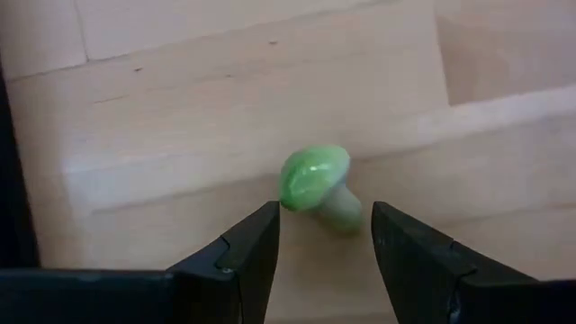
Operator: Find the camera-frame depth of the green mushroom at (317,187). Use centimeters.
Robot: 10.8 cm
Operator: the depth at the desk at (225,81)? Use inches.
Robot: 4.9 in
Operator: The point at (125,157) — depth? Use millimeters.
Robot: 128 mm
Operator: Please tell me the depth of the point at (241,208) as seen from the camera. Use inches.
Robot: 4.9 in
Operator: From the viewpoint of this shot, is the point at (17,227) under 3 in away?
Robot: no
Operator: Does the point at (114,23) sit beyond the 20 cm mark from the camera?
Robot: no
